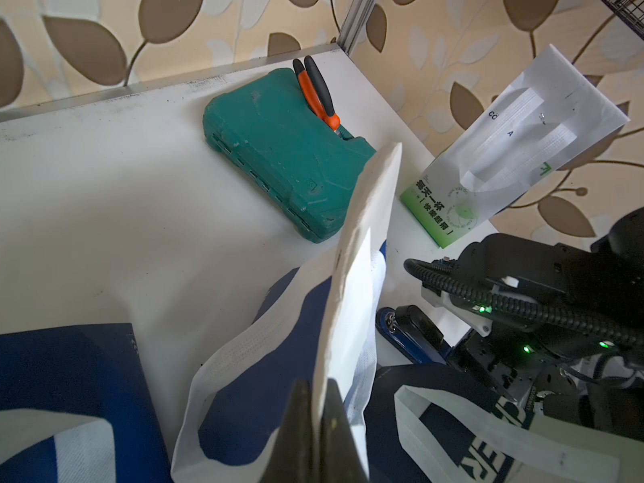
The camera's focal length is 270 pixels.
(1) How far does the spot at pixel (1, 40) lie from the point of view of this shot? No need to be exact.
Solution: ~28 cm.
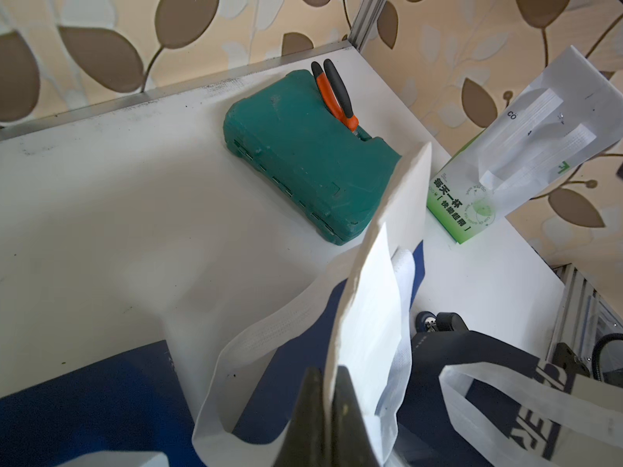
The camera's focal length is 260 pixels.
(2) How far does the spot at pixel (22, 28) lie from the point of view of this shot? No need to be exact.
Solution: ~28 cm.
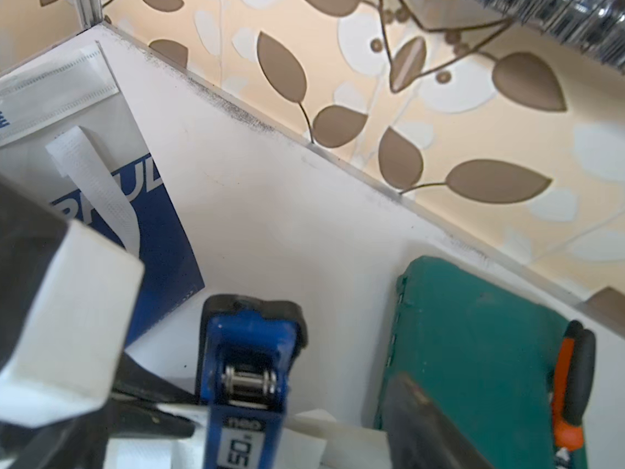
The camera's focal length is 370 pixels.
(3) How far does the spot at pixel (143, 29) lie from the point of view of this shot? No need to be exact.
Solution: ~62 cm.
